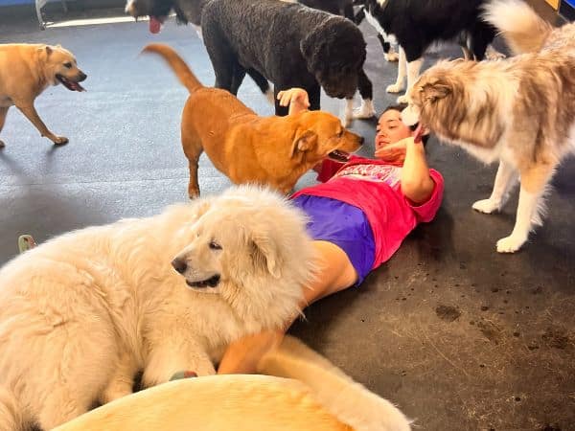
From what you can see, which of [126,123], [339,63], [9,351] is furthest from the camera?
[126,123]

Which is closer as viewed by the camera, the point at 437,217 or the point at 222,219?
the point at 222,219

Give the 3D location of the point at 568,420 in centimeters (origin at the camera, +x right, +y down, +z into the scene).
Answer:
(82, 60, 143)

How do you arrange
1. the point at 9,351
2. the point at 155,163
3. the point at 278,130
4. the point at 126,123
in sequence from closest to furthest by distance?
the point at 9,351, the point at 278,130, the point at 155,163, the point at 126,123

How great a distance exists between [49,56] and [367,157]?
234cm

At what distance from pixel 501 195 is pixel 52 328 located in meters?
1.93

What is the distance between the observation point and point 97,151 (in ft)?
10.9

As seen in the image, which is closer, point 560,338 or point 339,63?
point 560,338

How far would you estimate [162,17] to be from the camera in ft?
13.1

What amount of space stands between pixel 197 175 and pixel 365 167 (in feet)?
3.32

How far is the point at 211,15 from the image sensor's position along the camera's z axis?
2984 millimetres

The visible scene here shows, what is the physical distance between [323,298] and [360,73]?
164 cm

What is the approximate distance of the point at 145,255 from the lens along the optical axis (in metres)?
1.62

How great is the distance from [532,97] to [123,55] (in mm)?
4249

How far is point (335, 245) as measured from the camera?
1.87m

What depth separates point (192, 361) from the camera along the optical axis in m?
1.51

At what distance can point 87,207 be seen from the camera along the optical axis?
8.93ft

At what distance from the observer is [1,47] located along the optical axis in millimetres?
3344

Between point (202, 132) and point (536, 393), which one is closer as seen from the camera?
point (536, 393)

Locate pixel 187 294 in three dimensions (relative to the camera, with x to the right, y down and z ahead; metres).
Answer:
(-0.32, 0.25, 1.58)

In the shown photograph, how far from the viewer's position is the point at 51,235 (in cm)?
252

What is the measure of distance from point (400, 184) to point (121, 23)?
499 centimetres

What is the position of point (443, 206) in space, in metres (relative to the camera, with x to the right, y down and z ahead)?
(0.76, -0.04, 2.40)
